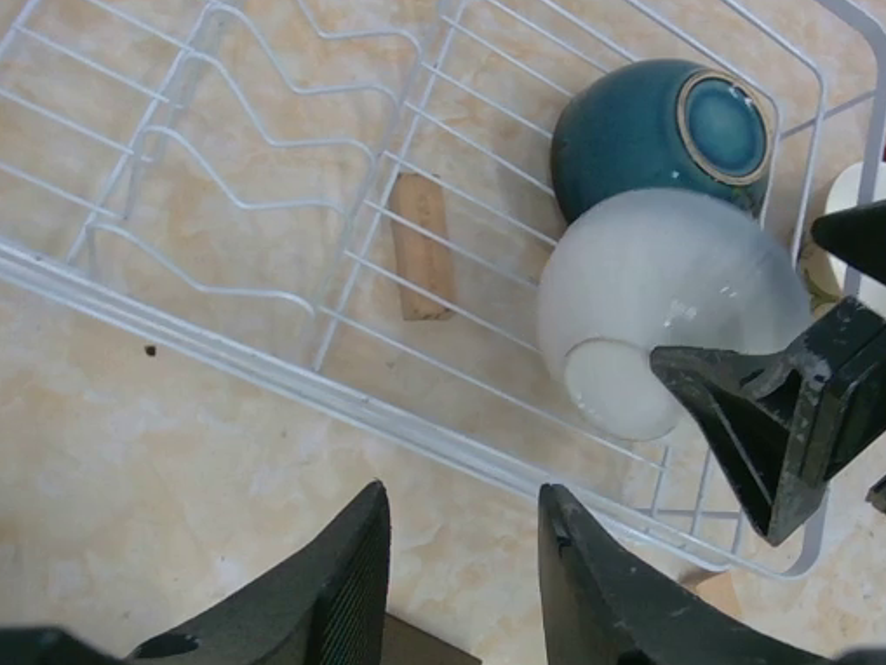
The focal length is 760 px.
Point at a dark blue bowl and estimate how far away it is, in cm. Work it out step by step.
Pixel: (665, 126)
Edges: (553, 143), (772, 133)
Size in pixels = sqrt((772 - 553)**2 + (143 - 133)**2) = 219 px
Actual size ~ 11.1 cm
Depth = focal length * actual size / size in pixels = 760 * 11.1 / 219 = 38.5 cm
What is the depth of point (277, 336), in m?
0.360
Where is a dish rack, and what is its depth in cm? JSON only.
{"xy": [167, 183], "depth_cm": 35.3}
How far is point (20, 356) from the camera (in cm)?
31.6
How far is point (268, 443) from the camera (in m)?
0.349
